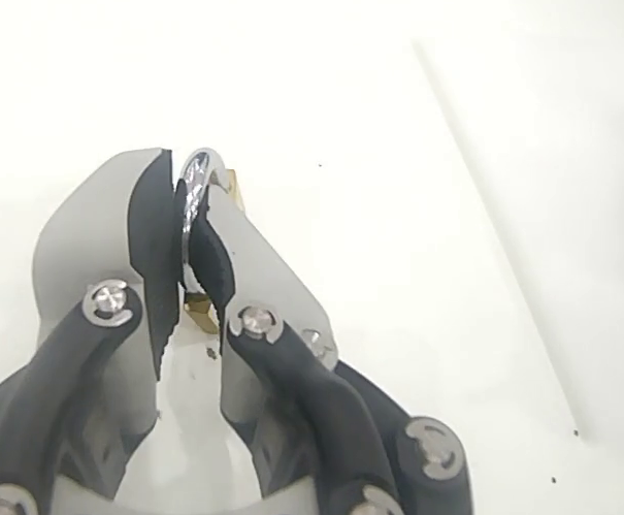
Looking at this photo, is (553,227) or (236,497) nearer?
(236,497)

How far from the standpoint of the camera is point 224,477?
0.16 m

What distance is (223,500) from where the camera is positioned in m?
0.16

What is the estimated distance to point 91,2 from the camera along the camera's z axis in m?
0.19

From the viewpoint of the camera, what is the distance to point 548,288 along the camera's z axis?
0.820 feet

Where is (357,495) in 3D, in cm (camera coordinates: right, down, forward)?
(0.6, 3.2, 7.2)

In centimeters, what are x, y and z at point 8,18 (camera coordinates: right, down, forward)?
(-12.2, -9.8, 17.1)

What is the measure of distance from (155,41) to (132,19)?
0.01m

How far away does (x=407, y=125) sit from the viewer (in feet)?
0.81

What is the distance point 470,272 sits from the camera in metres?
0.23

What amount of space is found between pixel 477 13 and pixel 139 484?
301mm

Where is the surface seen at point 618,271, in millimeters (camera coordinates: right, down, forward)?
(146, 6, 274)

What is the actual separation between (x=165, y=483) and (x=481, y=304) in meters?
0.15

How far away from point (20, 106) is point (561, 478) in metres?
0.26

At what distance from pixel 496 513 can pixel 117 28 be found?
0.24 meters

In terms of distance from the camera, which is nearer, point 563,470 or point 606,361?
point 563,470

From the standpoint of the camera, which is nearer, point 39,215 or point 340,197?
point 39,215

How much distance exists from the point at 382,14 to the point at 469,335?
16.9 centimetres

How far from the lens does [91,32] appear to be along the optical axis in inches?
7.35

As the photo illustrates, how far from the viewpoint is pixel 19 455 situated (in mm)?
62

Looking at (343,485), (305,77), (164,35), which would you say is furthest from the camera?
(305,77)

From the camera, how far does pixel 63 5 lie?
0.18m

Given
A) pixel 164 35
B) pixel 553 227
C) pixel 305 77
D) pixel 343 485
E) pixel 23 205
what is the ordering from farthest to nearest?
1. pixel 553 227
2. pixel 305 77
3. pixel 164 35
4. pixel 23 205
5. pixel 343 485
